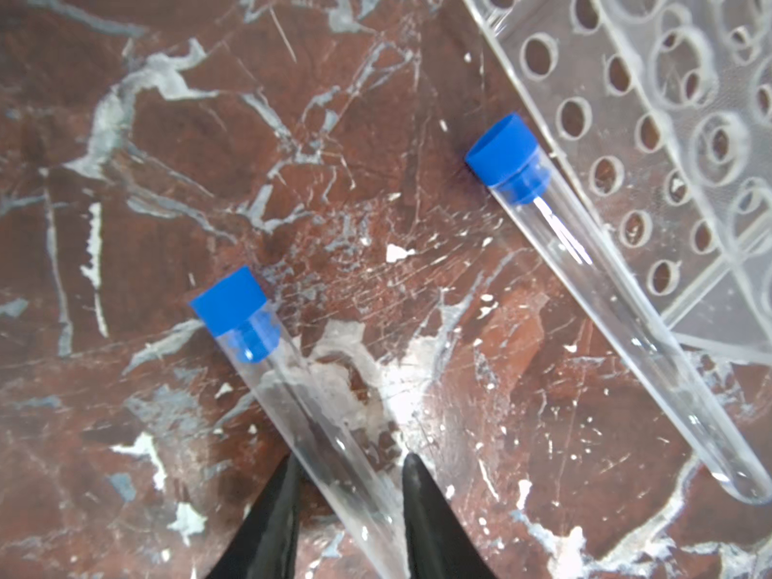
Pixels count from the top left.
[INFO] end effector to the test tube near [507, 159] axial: 0.026 m.
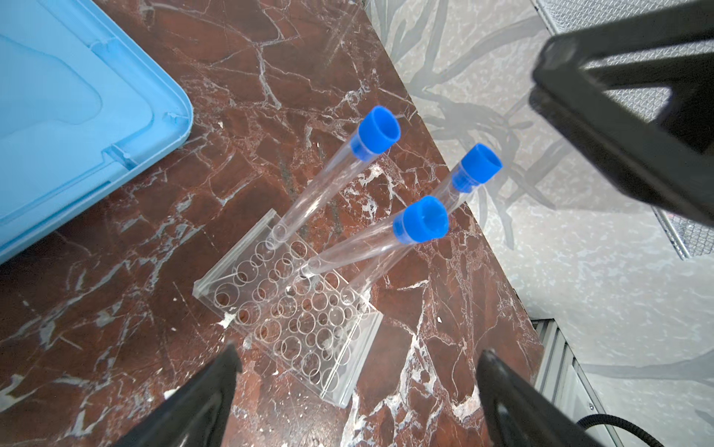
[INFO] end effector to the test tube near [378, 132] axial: 0.044 m.
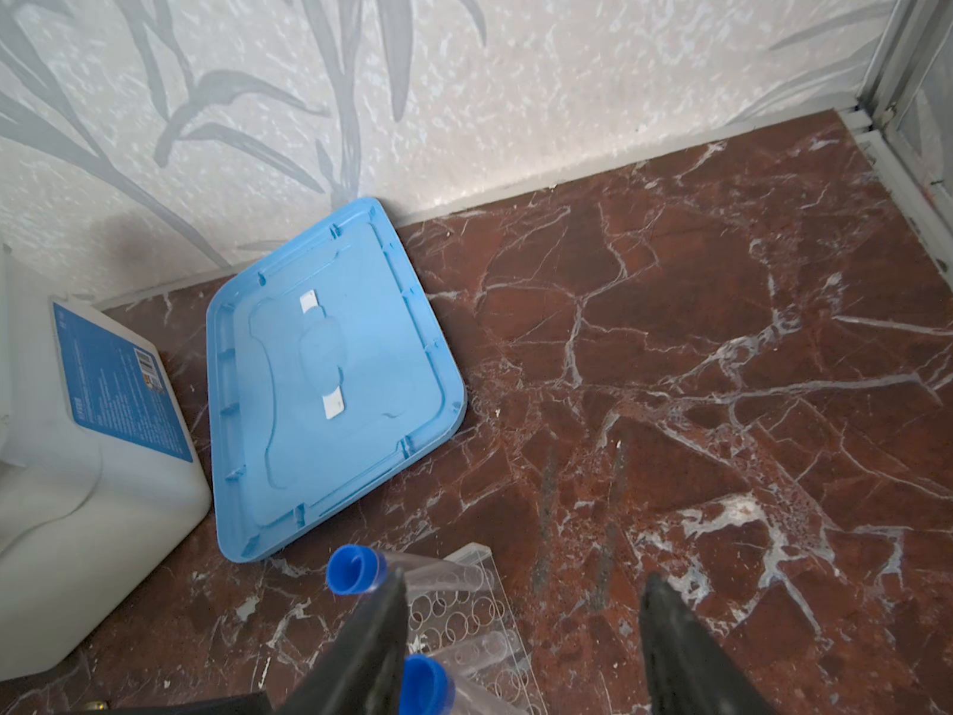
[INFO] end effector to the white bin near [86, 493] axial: 0.156 m.
